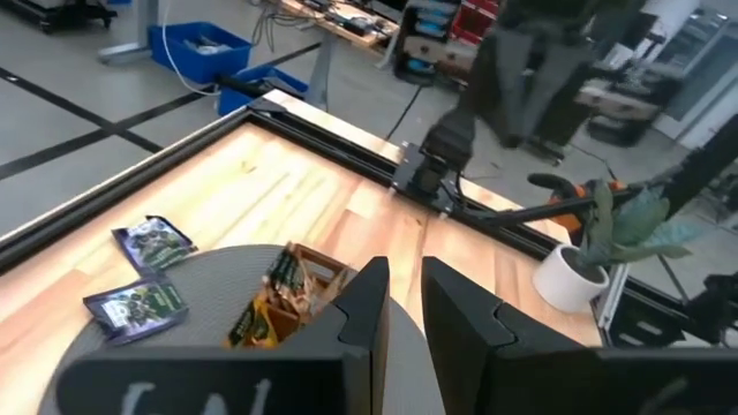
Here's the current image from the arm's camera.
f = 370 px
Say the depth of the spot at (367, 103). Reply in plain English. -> In this image, the depth of the spot at (367, 103) is roughly 326.1 cm.
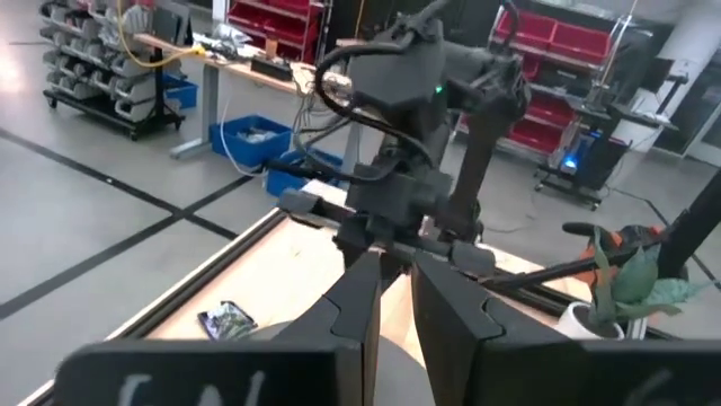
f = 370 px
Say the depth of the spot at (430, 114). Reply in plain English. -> In this image, the depth of the spot at (430, 114) is roughly 27.1 cm.
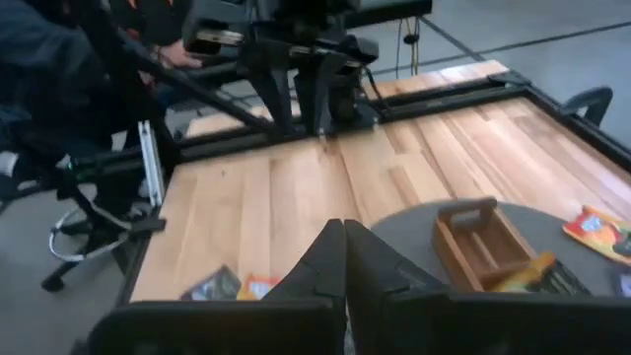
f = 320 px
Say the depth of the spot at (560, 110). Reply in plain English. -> In this image, the depth of the spot at (560, 110) is roughly 55.1 cm.
